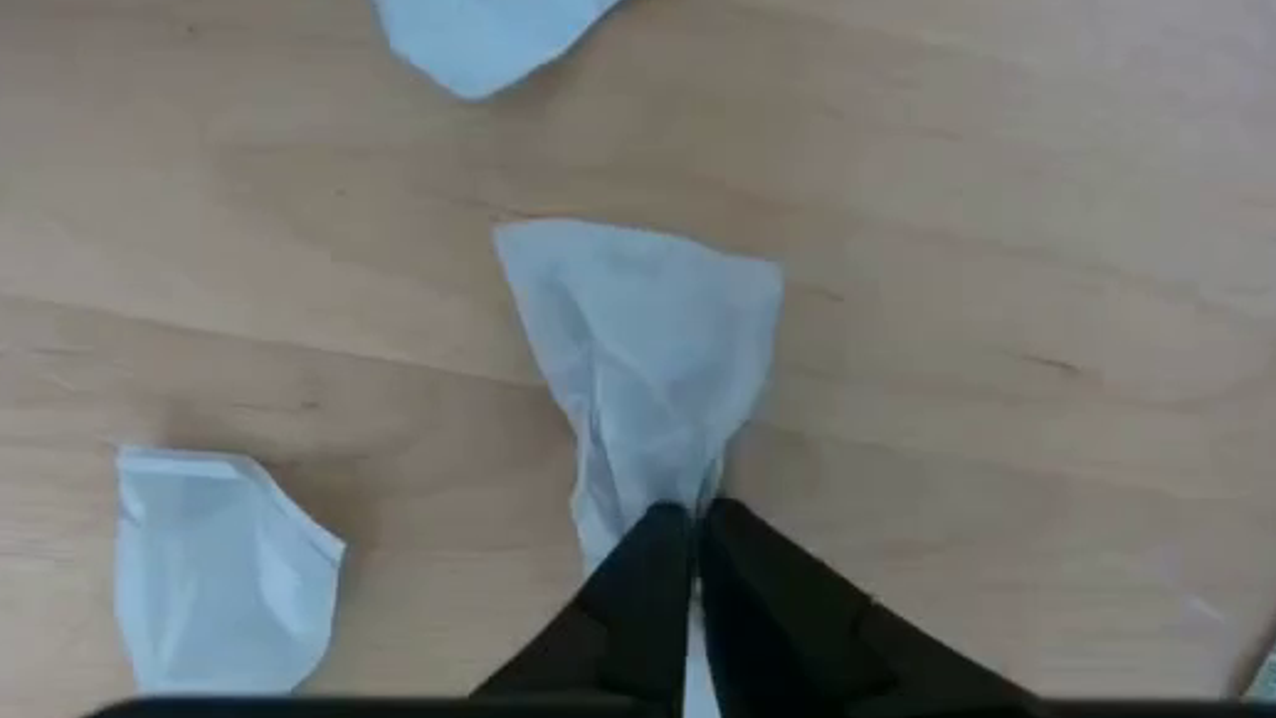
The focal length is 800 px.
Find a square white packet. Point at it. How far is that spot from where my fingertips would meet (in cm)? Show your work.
Where the fingertips would meet: pixel (690, 530), depth ≈ 10.9 cm
Square white packet: pixel (225, 578), depth ≈ 10.8 cm
Ahead = object depth − fingertip depth = 10.8 − 10.9 = -0.1 cm
Right of the fingertips ≈ -6.3 cm
Down from the fingertips ≈ 0.7 cm
Total distance = √(ahead² + right² + down²) = √((-0.1)² + (-6.3)² + 0.7²) = 6.3 cm
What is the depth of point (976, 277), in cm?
9.2
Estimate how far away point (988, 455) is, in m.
0.102
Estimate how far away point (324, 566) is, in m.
0.105
